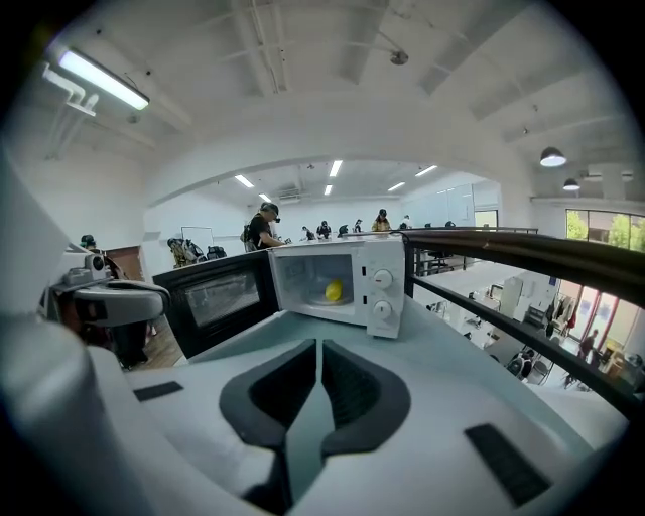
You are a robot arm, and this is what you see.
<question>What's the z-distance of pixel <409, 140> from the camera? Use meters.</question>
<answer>1.879 meters</answer>
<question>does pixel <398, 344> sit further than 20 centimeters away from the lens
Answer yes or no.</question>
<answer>yes</answer>
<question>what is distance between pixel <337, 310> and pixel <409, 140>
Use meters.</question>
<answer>2.893 meters</answer>
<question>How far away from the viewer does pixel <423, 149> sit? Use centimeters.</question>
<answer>192.8 centimeters</answer>
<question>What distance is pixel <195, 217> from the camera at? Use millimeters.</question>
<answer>3050 millimeters</answer>
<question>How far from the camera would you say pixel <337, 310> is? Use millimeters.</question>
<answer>442 millimeters</answer>
